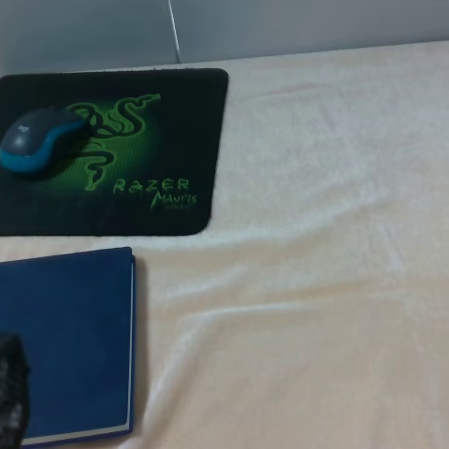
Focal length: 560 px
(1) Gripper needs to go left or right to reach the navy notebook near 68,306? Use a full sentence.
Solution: With the gripper as reference, the navy notebook near 68,306 sits to the left.
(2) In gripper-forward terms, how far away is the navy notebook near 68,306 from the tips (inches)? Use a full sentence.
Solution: To be level with the navy notebook near 68,306, the gripper must still advance 10.9 in.
